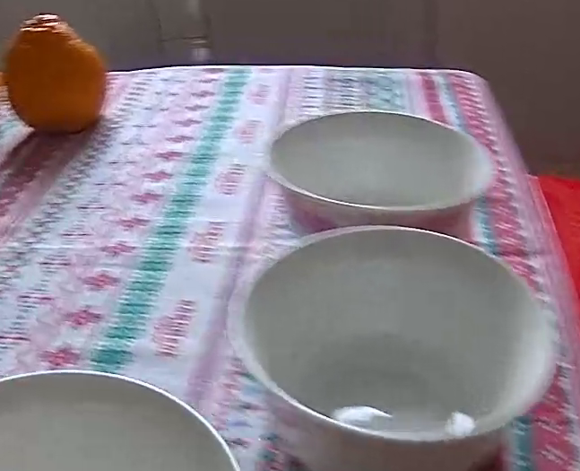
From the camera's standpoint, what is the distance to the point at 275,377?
0.781ft

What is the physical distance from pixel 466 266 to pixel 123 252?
0.189 m

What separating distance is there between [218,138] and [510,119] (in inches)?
33.38

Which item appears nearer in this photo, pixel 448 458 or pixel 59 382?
pixel 59 382

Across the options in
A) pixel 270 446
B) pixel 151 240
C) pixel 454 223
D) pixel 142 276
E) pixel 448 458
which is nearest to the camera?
pixel 448 458

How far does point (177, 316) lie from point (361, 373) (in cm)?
9.6

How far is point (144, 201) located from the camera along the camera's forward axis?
403 mm

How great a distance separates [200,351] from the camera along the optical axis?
28.8cm

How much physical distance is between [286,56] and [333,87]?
62.7 cm

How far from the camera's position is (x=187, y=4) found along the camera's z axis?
1.096 m

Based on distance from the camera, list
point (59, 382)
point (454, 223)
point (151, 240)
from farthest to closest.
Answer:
1. point (151, 240)
2. point (454, 223)
3. point (59, 382)

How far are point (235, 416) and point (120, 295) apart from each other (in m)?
0.103

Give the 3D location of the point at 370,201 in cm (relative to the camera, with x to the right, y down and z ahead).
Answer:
(4.4, -1.9, 36.5)

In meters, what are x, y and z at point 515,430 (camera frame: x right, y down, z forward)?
(0.092, 0.070, 0.245)

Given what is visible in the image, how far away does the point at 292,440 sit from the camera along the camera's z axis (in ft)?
0.689

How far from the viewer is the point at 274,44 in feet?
3.712

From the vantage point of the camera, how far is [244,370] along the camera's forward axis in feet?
0.910

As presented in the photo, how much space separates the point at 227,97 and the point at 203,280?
0.803ft

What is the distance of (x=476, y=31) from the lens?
1.089 metres

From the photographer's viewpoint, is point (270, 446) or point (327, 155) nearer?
point (270, 446)

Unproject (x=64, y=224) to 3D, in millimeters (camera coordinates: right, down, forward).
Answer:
(-133, -8, 384)

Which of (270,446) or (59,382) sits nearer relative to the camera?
(59,382)

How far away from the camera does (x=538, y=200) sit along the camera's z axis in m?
0.404
